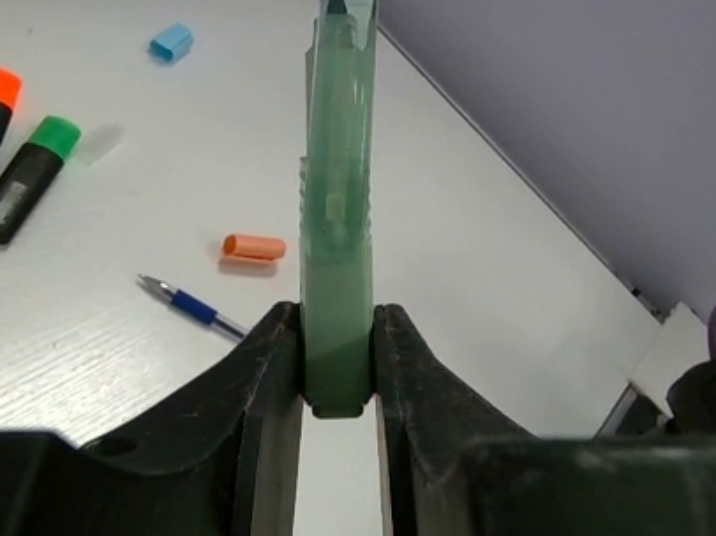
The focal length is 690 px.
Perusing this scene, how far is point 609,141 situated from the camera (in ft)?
2.46

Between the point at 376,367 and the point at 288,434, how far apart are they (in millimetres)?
26

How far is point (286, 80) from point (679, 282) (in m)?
0.48

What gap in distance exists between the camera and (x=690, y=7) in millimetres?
658

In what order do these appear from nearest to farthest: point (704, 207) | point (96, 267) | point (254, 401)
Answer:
point (254, 401), point (96, 267), point (704, 207)

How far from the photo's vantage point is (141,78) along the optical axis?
1.800 ft

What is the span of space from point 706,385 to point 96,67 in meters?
0.50

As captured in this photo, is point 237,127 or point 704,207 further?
point 704,207

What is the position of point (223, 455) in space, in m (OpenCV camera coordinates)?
(-0.014, 0.019, 0.070)

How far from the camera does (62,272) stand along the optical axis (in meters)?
0.41

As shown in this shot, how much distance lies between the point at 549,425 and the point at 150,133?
38.2 cm

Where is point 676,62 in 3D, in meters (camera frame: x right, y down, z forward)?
(0.322, -0.208, 0.683)

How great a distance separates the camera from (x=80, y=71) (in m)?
0.52

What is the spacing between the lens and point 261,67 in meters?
0.64

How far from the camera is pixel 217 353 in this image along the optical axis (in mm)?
432

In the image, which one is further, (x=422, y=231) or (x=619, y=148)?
(x=619, y=148)

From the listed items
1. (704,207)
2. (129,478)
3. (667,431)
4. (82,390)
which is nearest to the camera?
(129,478)

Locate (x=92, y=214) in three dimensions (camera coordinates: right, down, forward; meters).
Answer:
(-0.171, -0.035, 0.445)

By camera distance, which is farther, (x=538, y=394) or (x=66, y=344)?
(x=538, y=394)

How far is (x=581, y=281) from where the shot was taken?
0.70 m

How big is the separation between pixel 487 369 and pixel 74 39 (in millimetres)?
417

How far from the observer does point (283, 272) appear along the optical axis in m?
0.50

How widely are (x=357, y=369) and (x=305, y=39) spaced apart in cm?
64.5
